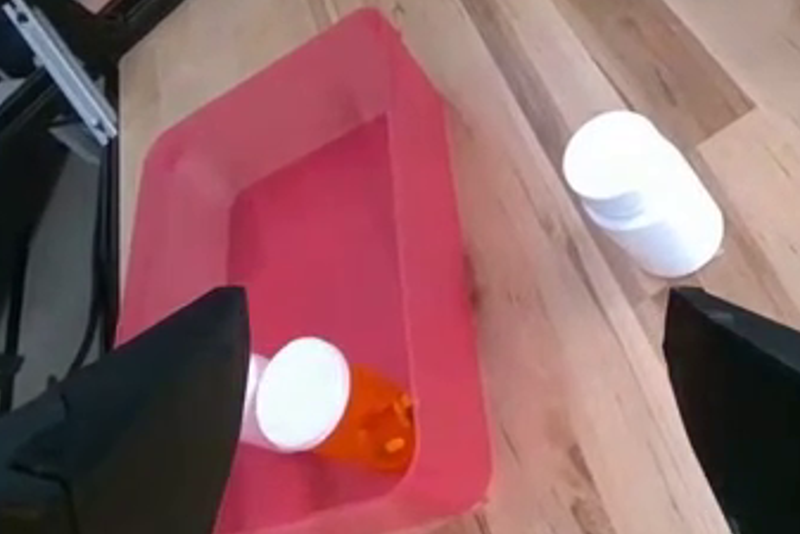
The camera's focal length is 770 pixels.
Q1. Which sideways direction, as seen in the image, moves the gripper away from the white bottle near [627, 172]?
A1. Left

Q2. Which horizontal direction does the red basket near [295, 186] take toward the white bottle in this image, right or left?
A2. Right

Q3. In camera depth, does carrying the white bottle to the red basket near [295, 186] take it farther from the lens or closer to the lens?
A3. Farther

